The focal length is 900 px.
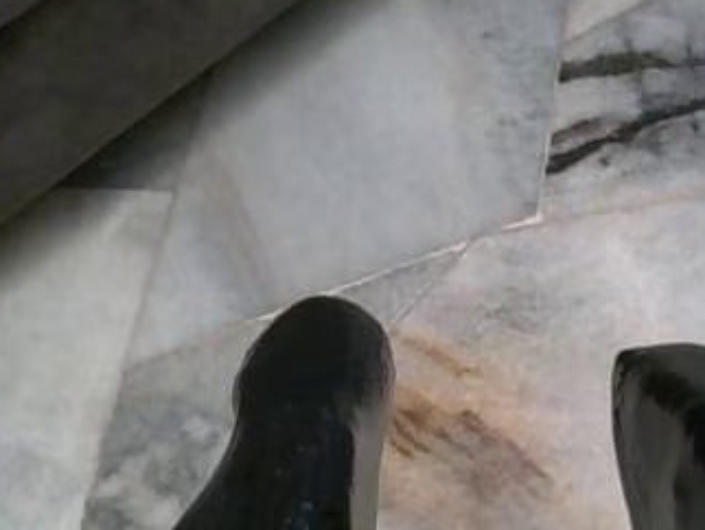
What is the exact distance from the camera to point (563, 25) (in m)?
0.672

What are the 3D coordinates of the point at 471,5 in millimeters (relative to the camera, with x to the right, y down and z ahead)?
(94, -201, 703)

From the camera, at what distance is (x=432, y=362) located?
1.937 ft

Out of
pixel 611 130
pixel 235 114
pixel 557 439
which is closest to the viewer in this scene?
pixel 557 439

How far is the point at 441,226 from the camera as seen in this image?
62.9 centimetres

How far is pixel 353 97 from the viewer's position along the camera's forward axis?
27.41 inches

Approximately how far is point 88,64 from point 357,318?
52.6 cm

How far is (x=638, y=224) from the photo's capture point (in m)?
0.589

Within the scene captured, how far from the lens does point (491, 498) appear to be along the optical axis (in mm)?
544

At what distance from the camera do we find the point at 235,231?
679mm

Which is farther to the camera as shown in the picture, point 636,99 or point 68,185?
point 68,185

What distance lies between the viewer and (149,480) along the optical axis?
0.615 metres

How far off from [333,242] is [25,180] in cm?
21.0

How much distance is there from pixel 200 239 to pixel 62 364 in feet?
0.444

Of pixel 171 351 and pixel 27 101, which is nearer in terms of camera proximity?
pixel 27 101

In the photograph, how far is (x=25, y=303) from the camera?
0.706 meters

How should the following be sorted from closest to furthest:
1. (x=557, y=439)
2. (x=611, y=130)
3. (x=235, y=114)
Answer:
(x=557, y=439)
(x=611, y=130)
(x=235, y=114)

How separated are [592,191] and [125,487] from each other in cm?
37.9

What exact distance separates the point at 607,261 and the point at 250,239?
0.259 m

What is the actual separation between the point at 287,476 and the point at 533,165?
585 mm

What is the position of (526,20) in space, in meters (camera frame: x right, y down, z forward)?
(0.133, -0.185, 0.683)

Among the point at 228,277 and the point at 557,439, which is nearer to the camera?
the point at 557,439

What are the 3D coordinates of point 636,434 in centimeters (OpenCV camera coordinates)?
(3.0, 1.8, 9.0)
